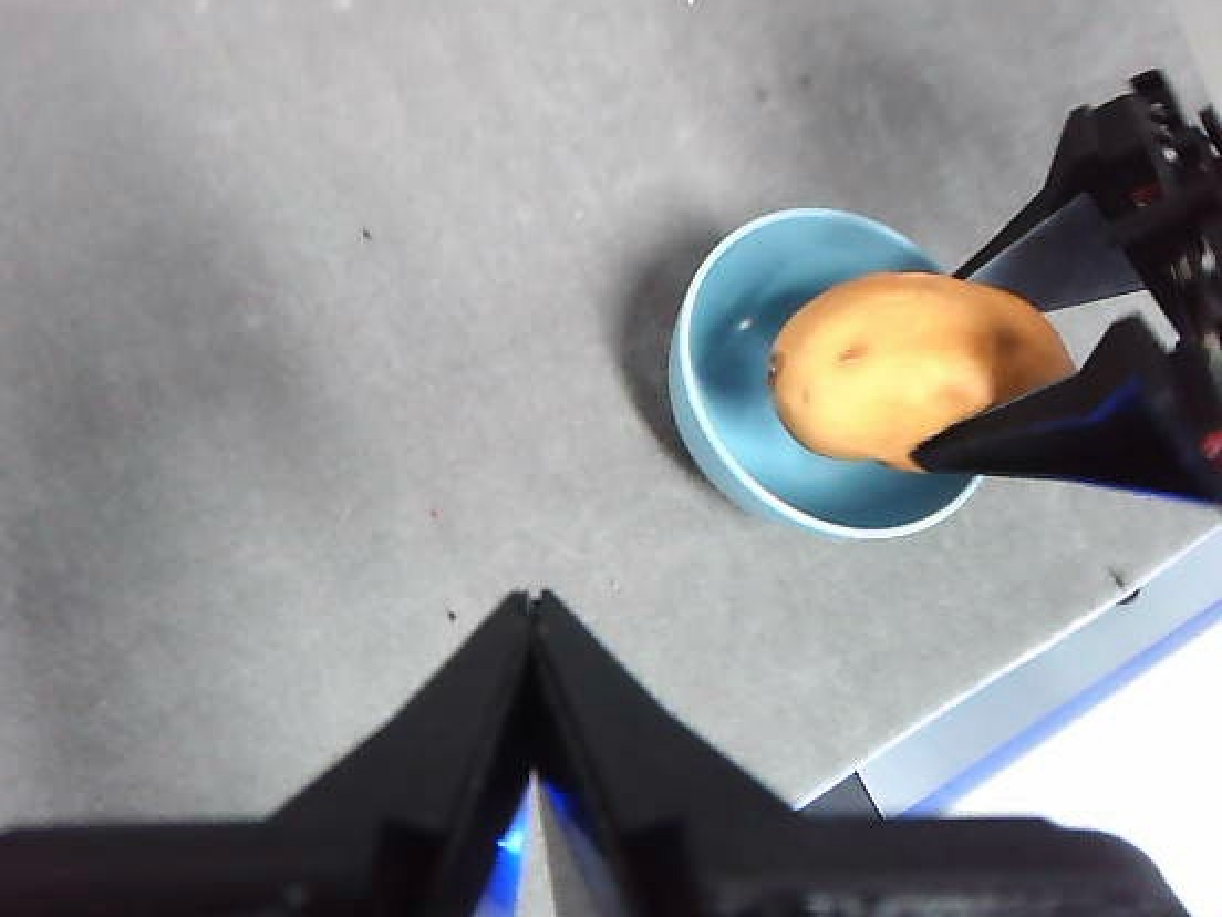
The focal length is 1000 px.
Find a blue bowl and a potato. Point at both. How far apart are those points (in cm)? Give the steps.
Blue bowl: at (786, 255), depth ≈ 37.2 cm
Potato: at (891, 355), depth ≈ 28.0 cm
Difference in the image plane ≈ 4.3 cm
Depth difference = 37.2 - 28.0 = 9.2 cm
Straight-line distance = √(difference in the image plane² + depth difference²) = √(4.3² + 9.2²) = 10.2 cm
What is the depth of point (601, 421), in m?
0.383
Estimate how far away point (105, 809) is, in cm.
30.6
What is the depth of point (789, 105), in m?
0.449
